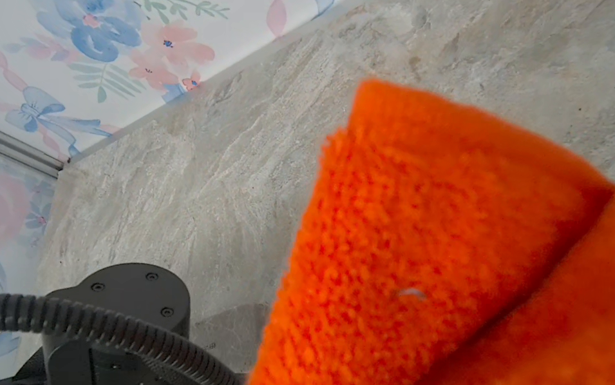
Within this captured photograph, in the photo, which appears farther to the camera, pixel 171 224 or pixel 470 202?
pixel 171 224

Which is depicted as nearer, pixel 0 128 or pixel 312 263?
pixel 312 263

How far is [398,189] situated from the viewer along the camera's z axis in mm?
67

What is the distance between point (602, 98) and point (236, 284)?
37.2cm

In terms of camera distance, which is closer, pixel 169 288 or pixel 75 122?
pixel 169 288

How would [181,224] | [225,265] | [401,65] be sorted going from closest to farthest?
[401,65]
[225,265]
[181,224]

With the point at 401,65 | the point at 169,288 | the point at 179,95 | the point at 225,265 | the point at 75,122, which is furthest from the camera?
the point at 75,122

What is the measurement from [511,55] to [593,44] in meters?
0.061

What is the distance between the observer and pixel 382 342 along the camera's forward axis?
64mm

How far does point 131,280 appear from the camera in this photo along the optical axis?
0.239 m

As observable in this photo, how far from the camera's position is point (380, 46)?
0.487 meters

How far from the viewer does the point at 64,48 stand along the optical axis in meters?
0.672

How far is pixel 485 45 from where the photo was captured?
408 mm

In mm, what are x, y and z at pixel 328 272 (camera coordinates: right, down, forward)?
(3, 12, 68)

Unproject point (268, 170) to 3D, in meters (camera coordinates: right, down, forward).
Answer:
(-0.046, -0.020, 0.519)

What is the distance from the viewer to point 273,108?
556 millimetres

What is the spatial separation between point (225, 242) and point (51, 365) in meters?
0.310

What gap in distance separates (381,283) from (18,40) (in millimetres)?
762

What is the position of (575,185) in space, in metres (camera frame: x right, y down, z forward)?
(0.042, -0.001, 0.068)

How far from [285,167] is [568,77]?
28.3cm

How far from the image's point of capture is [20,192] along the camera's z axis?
881mm

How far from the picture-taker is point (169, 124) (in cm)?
69.3
